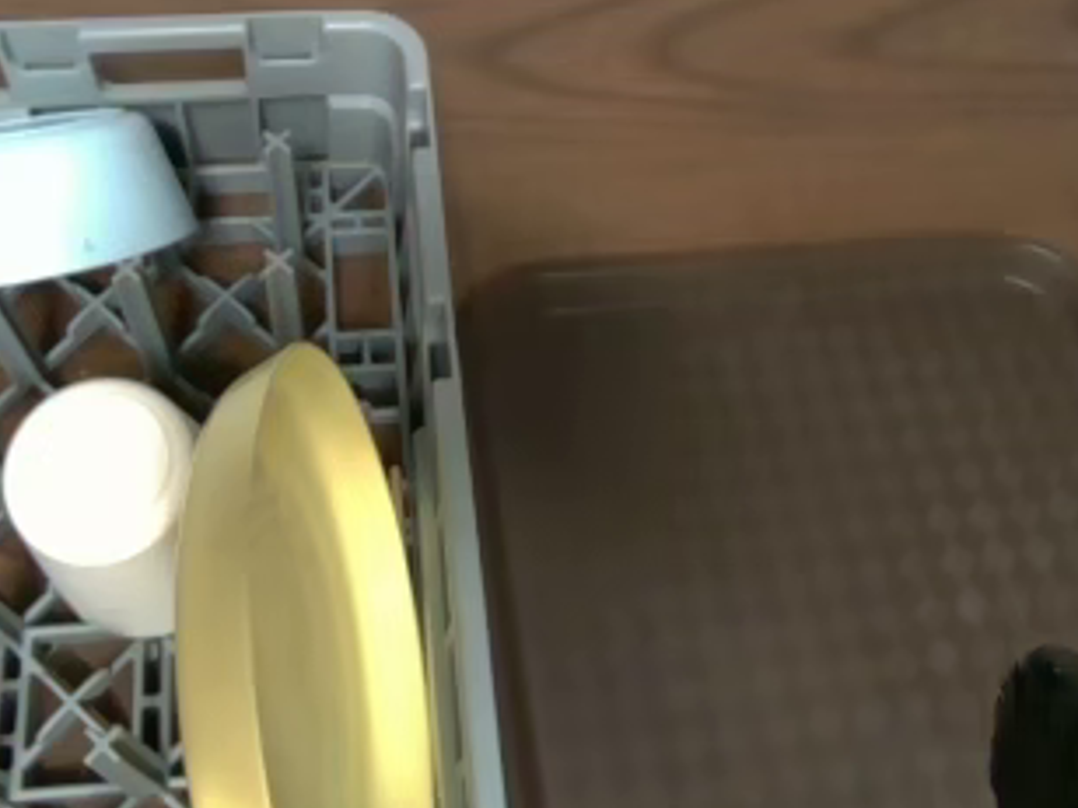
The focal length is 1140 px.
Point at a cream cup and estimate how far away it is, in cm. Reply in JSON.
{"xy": [103, 501], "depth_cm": 33.4}
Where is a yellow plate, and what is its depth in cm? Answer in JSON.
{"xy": [306, 624], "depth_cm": 31.5}
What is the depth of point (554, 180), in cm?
54.4
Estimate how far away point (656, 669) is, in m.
0.43
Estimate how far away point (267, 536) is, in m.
0.30
